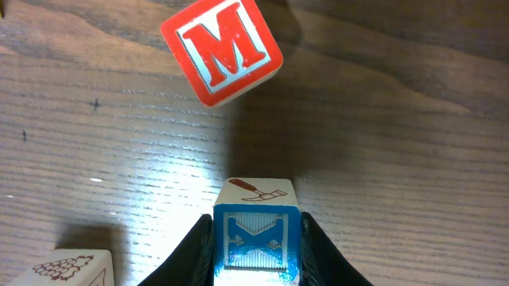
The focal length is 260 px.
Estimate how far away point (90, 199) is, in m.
0.123
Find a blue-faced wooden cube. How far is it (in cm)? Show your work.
Location: (257, 213)
Endpoints: (215, 229), (300, 229)
Span in the image = 300 - 215 = 85 px
True span ≈ 2.8 cm
Depth = focal length * true span / span in the image = 260 * 2.8 / 85 = 8.6 cm
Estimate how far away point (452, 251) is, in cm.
12.2
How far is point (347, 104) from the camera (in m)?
0.112
